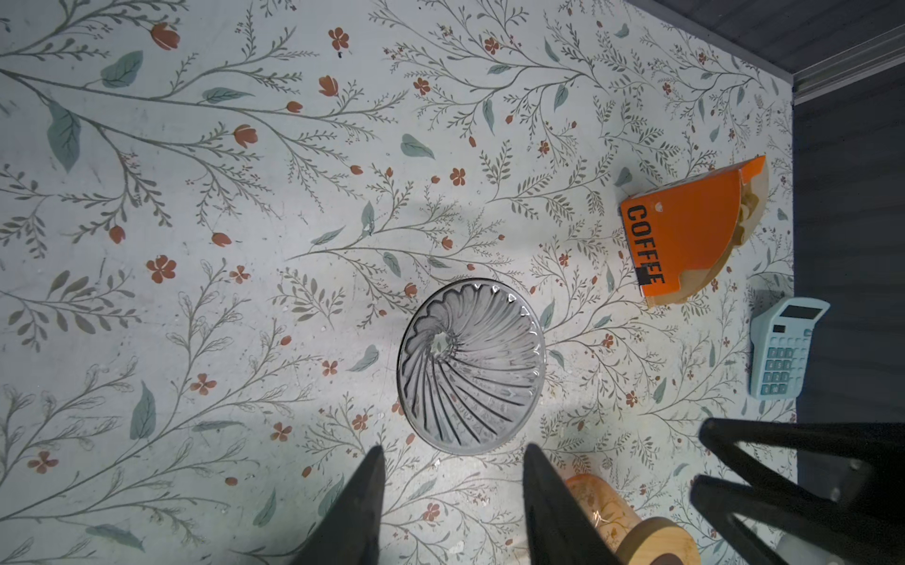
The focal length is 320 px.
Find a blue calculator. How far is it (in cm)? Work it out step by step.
Position in the image: (786, 350)
Opposite edges: (761, 400), (796, 297)
Span in pixels = sqrt((796 - 761)**2 + (400 - 297)**2) = 109 px
Real span ~ 14.5 cm
Distance = focal length * real span / span in pixels = 320 * 14.5 / 109 = 42.6 cm
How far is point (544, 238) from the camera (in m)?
0.34
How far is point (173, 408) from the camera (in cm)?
21.7
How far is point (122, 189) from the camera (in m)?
0.21
